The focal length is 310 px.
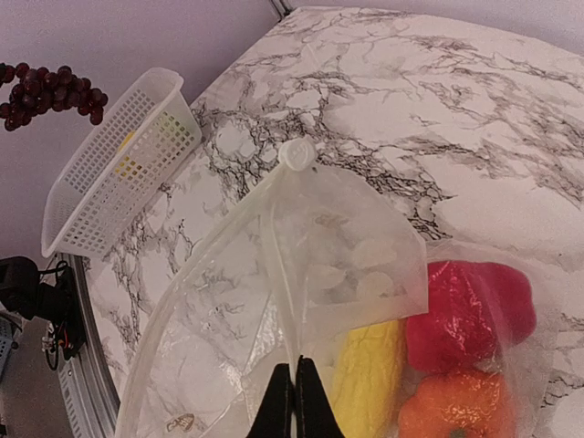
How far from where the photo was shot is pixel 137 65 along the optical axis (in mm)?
554

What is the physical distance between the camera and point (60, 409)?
0.362m

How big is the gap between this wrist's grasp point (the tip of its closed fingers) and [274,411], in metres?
0.028

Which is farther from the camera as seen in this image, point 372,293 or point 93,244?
point 93,244

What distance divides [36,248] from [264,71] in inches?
25.66

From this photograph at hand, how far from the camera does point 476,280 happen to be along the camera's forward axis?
0.592 ft

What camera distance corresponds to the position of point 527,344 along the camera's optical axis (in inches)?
6.58

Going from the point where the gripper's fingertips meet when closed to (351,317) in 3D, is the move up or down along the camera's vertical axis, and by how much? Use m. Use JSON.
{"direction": "down", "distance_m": 0.028}

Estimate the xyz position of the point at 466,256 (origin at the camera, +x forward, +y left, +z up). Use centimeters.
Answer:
(22.2, -14.6, -3.2)

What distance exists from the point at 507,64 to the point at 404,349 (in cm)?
33.9

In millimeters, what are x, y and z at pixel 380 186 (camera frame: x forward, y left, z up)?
(292, -92, 29)

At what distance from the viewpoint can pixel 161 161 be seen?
44.4 centimetres

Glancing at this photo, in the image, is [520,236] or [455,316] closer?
[455,316]

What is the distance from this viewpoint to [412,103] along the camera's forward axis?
0.320 m

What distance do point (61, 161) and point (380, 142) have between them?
623mm

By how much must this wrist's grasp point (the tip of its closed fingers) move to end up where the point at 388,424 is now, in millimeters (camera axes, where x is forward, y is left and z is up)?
(77, -68, -87)

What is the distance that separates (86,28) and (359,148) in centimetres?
56.1

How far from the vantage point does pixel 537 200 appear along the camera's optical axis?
0.207 metres

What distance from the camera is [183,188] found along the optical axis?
1.464ft

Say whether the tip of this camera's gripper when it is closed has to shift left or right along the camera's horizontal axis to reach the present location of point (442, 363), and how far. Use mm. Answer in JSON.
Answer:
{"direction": "right", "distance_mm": 99}

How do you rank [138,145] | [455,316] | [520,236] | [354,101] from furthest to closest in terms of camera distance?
[138,145], [354,101], [520,236], [455,316]

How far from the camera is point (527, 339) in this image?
0.169 meters

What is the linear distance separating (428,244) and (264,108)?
31.3cm

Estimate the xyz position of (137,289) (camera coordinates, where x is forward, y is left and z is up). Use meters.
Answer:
(0.394, 0.203, -0.101)

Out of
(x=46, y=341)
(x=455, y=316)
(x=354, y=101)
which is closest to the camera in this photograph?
(x=455, y=316)

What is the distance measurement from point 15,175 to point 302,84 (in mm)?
608

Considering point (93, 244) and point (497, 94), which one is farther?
point (93, 244)
